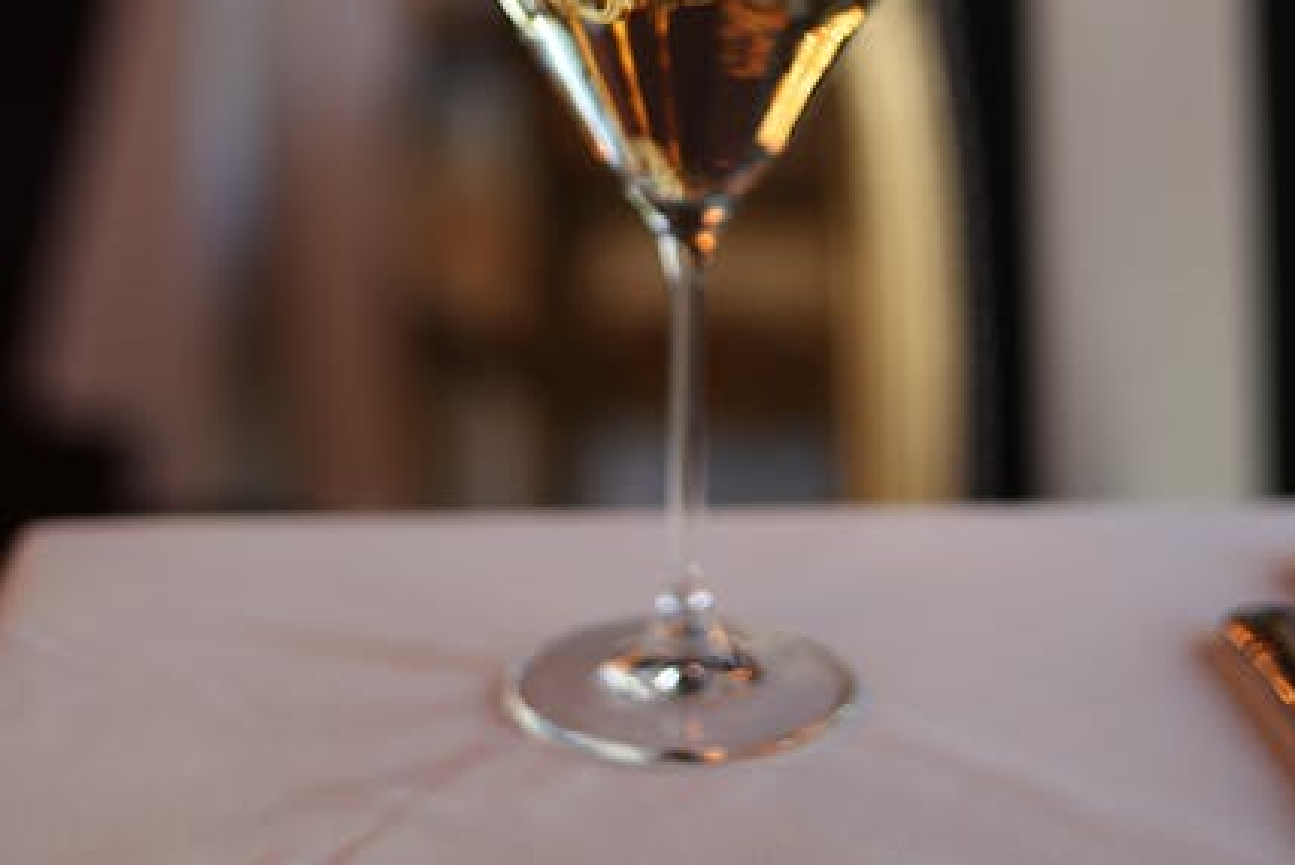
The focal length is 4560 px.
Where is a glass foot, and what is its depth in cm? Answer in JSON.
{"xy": [677, 693], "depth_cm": 91.1}
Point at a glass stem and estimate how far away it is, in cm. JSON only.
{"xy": [686, 444], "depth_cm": 92.9}
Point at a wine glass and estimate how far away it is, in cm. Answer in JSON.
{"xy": [692, 31], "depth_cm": 91.6}
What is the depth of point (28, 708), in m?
0.90
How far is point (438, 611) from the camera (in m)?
0.96
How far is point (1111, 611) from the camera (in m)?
0.97
